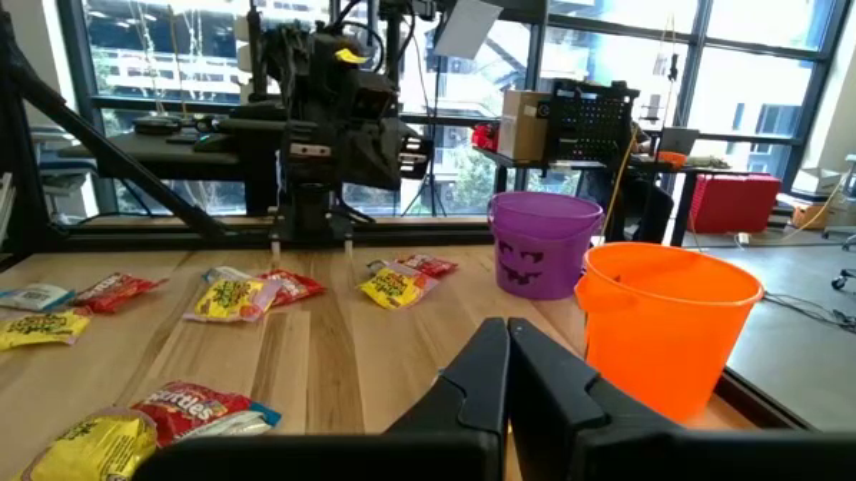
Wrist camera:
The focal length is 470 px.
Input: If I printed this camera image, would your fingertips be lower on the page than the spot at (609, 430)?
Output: No.
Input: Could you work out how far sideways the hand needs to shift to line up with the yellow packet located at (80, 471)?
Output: Left by 237 millimeters.
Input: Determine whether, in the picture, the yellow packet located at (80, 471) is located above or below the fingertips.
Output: Below.
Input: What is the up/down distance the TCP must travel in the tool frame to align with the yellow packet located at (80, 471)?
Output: Down by 157 millimeters.
